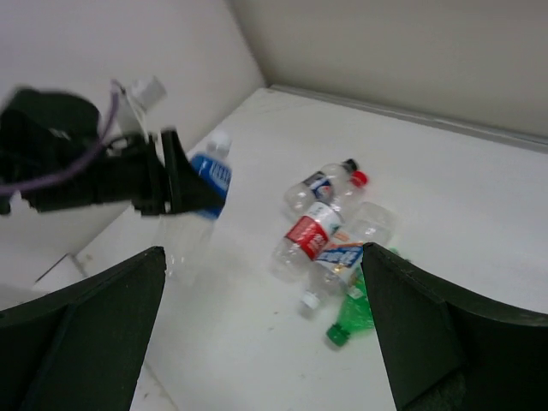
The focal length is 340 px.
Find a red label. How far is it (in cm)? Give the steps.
Location: (306, 233)
Endpoints: (300, 247), (319, 224)
Apparent span = √((319 − 300)² + (247 − 224)²) = 30 px
True span ≈ 5.0 cm
Depth = focal length × true span ÷ apparent span = 340 × 5.0 ÷ 30 = 56.7 cm
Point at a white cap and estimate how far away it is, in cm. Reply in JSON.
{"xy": [311, 300], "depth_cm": 50.3}
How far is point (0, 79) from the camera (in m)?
0.636
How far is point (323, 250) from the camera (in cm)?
53.0
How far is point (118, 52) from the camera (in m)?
0.756
